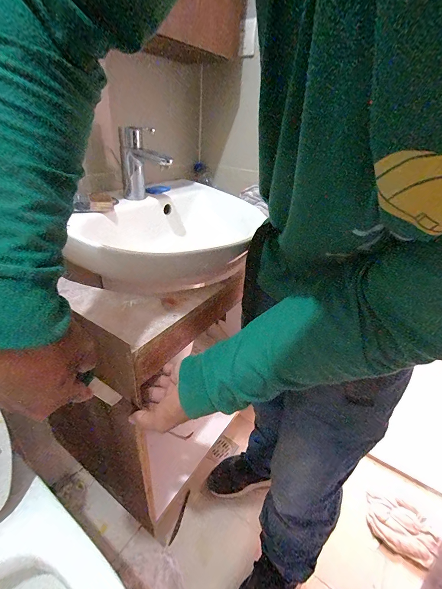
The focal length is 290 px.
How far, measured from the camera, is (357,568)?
80.2cm

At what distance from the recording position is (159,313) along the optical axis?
18.45 inches

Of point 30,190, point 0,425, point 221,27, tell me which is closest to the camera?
point 30,190

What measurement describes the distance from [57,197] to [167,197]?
1.883 ft

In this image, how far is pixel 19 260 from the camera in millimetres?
190

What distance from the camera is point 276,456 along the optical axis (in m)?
0.503

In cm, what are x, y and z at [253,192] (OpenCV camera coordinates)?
(9.9, -30.9, 86.8)

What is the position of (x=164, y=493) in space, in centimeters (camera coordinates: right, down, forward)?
(-14.1, 49.8, 71.5)

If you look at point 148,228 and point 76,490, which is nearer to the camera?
point 148,228

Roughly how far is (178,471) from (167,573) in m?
0.249

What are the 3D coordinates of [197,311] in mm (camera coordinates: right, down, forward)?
(-41, 29, 501)

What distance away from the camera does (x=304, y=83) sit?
272 millimetres

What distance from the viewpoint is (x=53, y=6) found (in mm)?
186

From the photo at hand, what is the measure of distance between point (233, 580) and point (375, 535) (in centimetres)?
46.0

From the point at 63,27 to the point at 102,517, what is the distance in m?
1.069

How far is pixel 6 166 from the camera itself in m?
0.190

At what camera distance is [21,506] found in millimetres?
496

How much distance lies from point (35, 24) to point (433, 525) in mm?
1357

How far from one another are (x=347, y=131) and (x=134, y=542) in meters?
1.052

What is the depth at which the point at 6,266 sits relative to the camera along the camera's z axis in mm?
185

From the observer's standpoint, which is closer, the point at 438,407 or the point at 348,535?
the point at 348,535

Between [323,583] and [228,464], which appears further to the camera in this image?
[228,464]

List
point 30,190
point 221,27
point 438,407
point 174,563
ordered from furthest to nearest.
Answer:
point 438,407 > point 174,563 > point 221,27 > point 30,190
